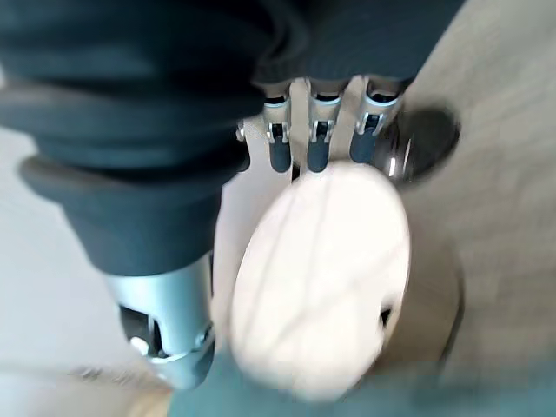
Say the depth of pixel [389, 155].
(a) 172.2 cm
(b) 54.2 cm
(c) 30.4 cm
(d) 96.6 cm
d
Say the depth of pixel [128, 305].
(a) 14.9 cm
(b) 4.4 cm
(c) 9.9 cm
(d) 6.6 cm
d
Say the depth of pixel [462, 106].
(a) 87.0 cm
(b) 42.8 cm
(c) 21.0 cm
a
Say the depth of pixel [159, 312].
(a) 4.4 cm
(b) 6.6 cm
b
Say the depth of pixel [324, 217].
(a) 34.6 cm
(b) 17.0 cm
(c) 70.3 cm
c
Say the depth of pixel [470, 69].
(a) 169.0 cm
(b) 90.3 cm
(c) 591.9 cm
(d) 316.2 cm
b
